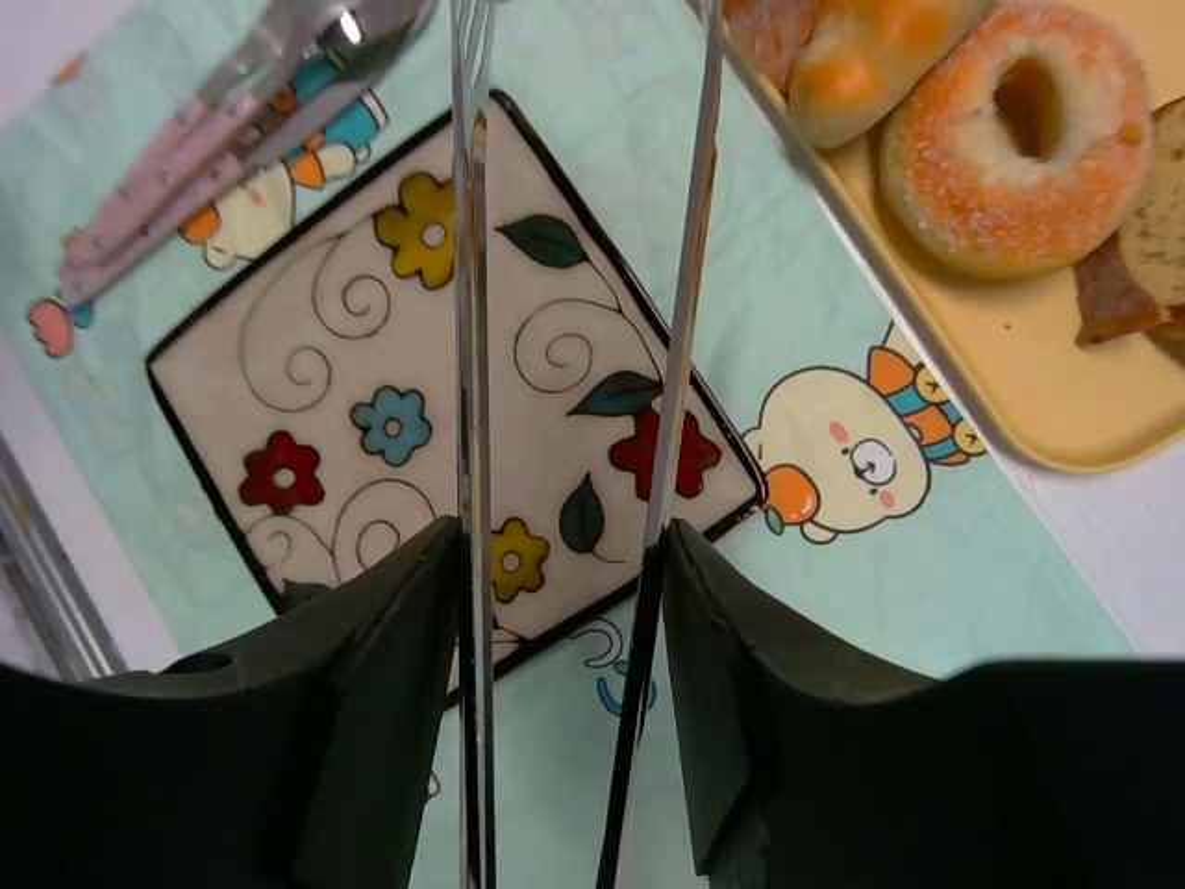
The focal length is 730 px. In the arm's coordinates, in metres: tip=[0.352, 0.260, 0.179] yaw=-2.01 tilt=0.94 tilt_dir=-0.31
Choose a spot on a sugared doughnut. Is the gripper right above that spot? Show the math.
Sugared doughnut: pixel (1015, 115)
Where the gripper would land: (642, 510)
Offset right in the picture ~ 0.136 m
Offset up in the picture ~ 0.143 m
Picture right, in the arm's axes = (cos(yaw), sin(yaw)) = (cos(-2.01), sin(-2.01)) = (-0.425, -0.905)
Picture up, in the arm's axes = (-sin(yaw), cos(yaw)) = (0.905, -0.425)
Move = offset right * picture right + offset up * picture up = 0.136 * (-0.425, -0.905) + 0.143 * (0.905, -0.425) = (0.072, -0.184) m
New position = tip + move = (0.352, 0.260) + (0.072, -0.184) = (0.424, 0.076) m
Length of the move = sqrt(0.072**2 + (-0.184)**2) = 0.198 m
Lined up (within 0.02 m)? 0.198 >= 0.02, so no
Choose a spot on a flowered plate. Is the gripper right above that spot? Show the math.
Flowered plate: pixel (334, 352)
Where the gripper would land: (642, 510)
Offset right in the picture ~ -0.138 m
Offset up in the picture ~ 0.069 m
Picture right, in the arm's axes = (cos(yaw), sin(yaw)) = (cos(-2.01), sin(-2.01)) = (-0.425, -0.905)
Picture up, in the arm's axes = (-sin(yaw), cos(yaw)) = (0.905, -0.425)
Move = offset right * picture right + offset up * picture up = -0.138 * (-0.425, -0.905) + 0.069 * (0.905, -0.425) = (0.121, 0.096) m
New position = tip + move = (0.352, 0.260) + (0.121, 0.096) = (0.473, 0.356) m
Length of the move = sqrt(0.121**2 + 0.096**2) = 0.154 m
Lined up (within 0.02 m)? 0.154 >= 0.02, so no
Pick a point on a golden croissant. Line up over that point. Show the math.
Golden croissant: pixel (871, 54)
Where the gripper would land: (642, 510)
Offset right in the picture ~ 0.083 m
Offset up in the picture ~ 0.157 m
Picture right, in the arm's axes = (cos(yaw), sin(yaw)) = (cos(-2.01), sin(-2.01)) = (-0.425, -0.905)
Picture up, in the arm's axes = (-sin(yaw), cos(yaw)) = (0.905, -0.425)
Move = offset right * picture right + offset up * picture up = 0.083 * (-0.425, -0.905) + 0.157 * (0.905, -0.425) = (0.107, -0.142) m
New position = tip + move = (0.352, 0.260) + (0.107, -0.142) = (0.459, 0.118) m
Length of the move = sqrt(0.107**2 + (-0.142)**2) = 0.178 m
Lined up before the move (within 0.02 m)? 0.178 >= 0.02, so no
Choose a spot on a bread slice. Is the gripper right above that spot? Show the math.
Bread slice: pixel (1152, 223)
Where the gripper would land: (642, 510)
Offset right in the picture ~ 0.180 m
Offset up in the picture ~ 0.101 m
Picture right, in the arm's axes = (cos(yaw), sin(yaw)) = (cos(-2.01), sin(-2.01)) = (-0.425, -0.905)
Picture up, in the arm's axes = (-sin(yaw), cos(yaw)) = (0.905, -0.425)
Move = offset right * picture right + offset up * picture up = 0.180 * (-0.425, -0.905) + 0.101 * (0.905, -0.425) = (0.015, -0.206) m
New position = tip + move = (0.352, 0.260) + (0.015, -0.206) = (0.367, 0.054) m
Length of the move = sqrt(0.015**2 + (-0.206)**2) = 0.207 m
Lined up (within 0.02 m)? 0.207 >= 0.02, so no
